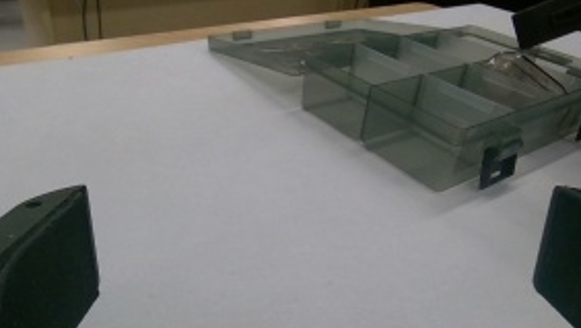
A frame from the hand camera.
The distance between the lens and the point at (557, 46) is 535 mm.
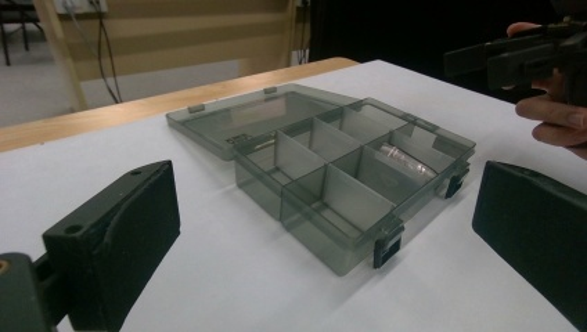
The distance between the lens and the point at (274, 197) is 227 mm.
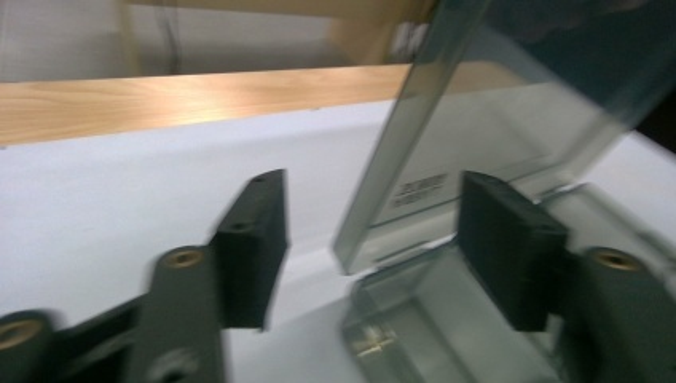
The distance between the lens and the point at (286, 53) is 1913 mm.
